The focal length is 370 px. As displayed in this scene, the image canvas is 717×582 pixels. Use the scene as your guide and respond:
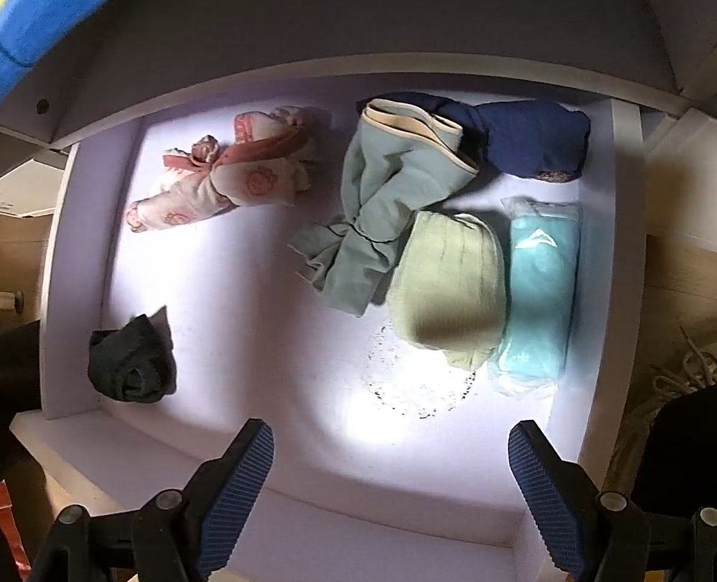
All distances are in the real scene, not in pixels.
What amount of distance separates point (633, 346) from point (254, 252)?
9.45 inches

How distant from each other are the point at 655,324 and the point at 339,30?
1.129ft

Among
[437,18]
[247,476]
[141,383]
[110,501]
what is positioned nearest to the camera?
[247,476]

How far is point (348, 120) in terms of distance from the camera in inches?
9.82

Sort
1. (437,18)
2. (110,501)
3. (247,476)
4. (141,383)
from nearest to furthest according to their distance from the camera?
1. (247,476)
2. (437,18)
3. (110,501)
4. (141,383)

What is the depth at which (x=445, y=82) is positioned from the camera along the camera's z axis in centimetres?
22.9

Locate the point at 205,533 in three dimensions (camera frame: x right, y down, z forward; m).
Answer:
(-0.035, 0.051, 0.064)

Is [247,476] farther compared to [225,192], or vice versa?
[225,192]

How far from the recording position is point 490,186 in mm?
215

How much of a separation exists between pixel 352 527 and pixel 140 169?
0.37m

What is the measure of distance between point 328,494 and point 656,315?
0.32 m

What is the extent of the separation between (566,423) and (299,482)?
183mm

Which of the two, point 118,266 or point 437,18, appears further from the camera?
point 118,266

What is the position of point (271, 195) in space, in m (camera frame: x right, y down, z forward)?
(-0.054, -0.060, 0.224)

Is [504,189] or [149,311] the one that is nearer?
[504,189]

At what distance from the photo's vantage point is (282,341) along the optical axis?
0.25 meters

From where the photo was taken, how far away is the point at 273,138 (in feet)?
0.74

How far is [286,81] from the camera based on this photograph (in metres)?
0.27

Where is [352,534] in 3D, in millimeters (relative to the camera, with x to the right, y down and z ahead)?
(-7, 158, 206)

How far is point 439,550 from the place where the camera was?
19.3cm

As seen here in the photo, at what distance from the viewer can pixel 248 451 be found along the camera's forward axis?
93 millimetres

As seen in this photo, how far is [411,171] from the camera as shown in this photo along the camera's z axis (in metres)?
0.18

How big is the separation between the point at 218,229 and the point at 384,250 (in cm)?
14.4
